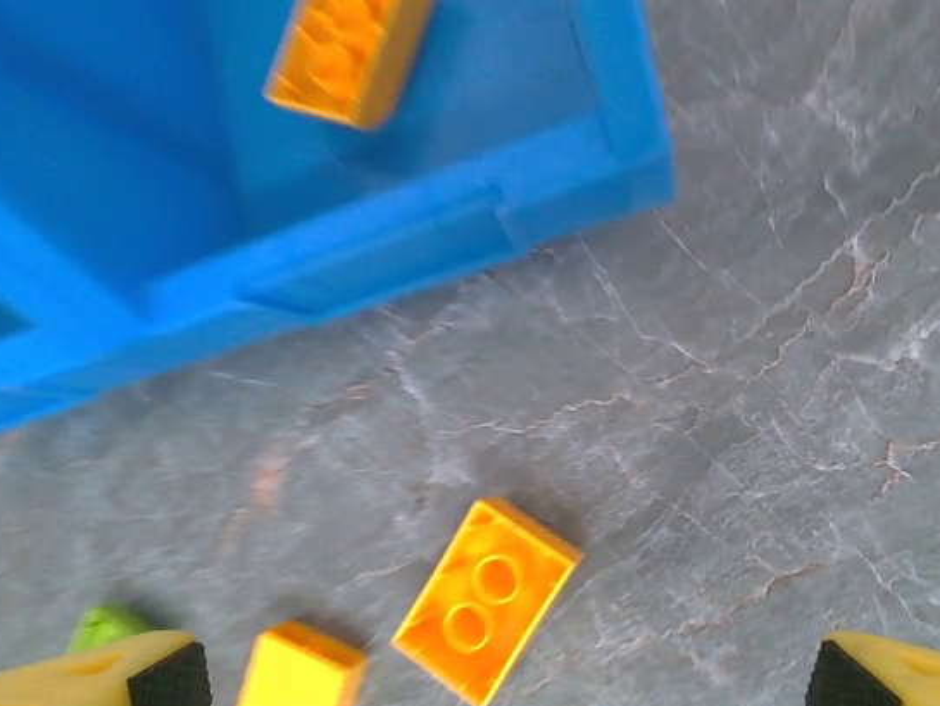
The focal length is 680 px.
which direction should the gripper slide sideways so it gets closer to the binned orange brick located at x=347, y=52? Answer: Left
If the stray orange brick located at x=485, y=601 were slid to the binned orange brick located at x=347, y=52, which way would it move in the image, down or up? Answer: Up
